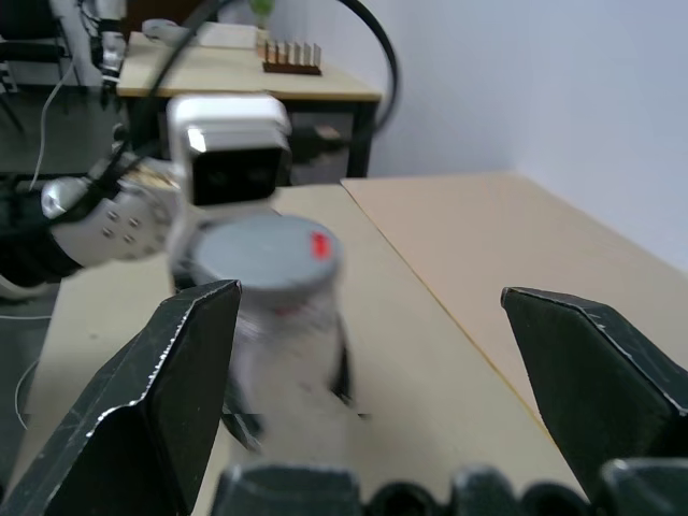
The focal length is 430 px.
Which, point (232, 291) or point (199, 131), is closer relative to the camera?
point (232, 291)

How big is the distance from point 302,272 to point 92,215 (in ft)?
0.577

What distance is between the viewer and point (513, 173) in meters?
0.874

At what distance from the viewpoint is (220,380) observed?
8.8 cm

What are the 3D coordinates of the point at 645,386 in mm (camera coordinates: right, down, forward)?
(44, 19, 60)

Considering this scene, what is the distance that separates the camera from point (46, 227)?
0.250 meters

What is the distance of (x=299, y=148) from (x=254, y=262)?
83 mm

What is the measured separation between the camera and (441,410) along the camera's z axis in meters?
0.355

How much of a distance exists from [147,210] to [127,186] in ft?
0.058

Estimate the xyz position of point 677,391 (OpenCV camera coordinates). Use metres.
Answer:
(0.047, 0.019, 0.058)

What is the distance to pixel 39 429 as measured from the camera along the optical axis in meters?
0.309

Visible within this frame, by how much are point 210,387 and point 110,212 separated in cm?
20.8

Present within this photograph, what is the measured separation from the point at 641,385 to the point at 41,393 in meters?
0.397

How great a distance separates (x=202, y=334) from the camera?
0.076 meters

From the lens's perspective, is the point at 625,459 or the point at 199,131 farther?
the point at 199,131

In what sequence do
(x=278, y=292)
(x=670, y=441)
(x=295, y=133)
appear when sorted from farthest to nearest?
(x=295, y=133) → (x=278, y=292) → (x=670, y=441)

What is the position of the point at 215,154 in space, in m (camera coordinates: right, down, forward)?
(-0.049, -0.042, 0.173)

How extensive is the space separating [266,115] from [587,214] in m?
0.728

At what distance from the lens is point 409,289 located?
49.9 centimetres

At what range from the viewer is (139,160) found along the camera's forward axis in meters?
0.240

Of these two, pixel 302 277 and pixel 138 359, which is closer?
pixel 138 359

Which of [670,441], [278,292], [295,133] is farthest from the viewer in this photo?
[295,133]

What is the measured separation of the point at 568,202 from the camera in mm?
767
